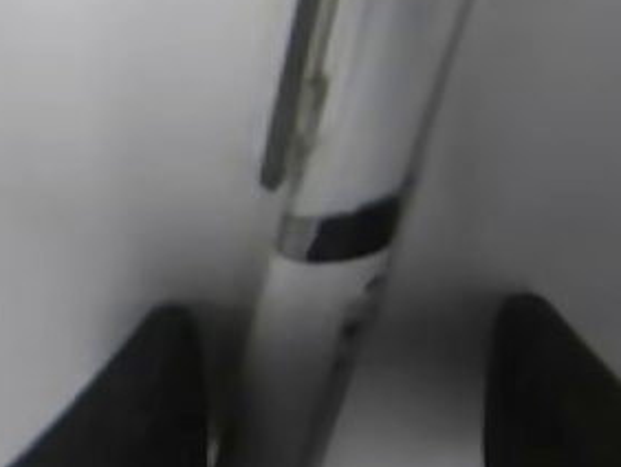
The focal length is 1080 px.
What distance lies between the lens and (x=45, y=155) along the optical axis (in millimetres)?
111

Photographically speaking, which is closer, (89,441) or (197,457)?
(89,441)

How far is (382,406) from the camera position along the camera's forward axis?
0.415ft

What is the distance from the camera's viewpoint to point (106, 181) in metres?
0.112

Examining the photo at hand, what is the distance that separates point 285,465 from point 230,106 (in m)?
0.040

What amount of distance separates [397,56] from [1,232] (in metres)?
0.047

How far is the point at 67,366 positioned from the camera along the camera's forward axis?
12.4 centimetres

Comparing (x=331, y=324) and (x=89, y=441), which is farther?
(x=331, y=324)

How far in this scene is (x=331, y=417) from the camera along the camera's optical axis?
12.0 centimetres

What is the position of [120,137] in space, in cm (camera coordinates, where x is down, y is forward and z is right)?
(-1.0, 11.0, -1.9)

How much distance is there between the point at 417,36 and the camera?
0.319 feet

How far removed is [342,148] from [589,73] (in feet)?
0.084

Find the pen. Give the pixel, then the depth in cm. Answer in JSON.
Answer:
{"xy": [390, 1], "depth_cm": 9.5}

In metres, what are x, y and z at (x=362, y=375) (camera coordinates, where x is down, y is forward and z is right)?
(0.016, 0.125, 0.006)

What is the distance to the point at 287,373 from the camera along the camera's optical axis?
0.375ft

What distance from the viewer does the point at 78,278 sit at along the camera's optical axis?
0.118 metres

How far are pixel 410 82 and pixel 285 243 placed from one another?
21 mm
